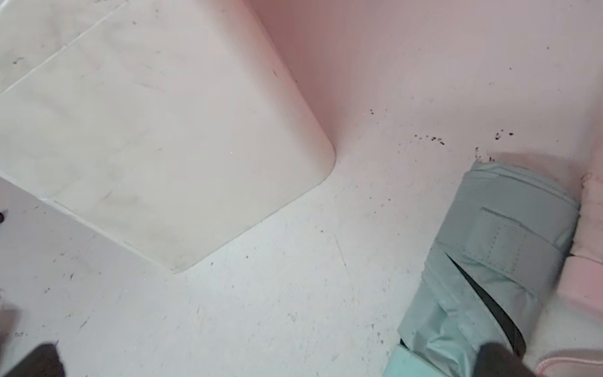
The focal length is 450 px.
distance between the surface at (221, 95) and the surface at (365, 246): 16cm
the surface at (129, 226) rearward offset from the surface at (221, 95): 6cm
d(the surface at (150, 12), the surface at (266, 50)): 9cm
distance camera to the surface at (266, 50): 30cm
depth reading for the surface at (365, 246): 37cm
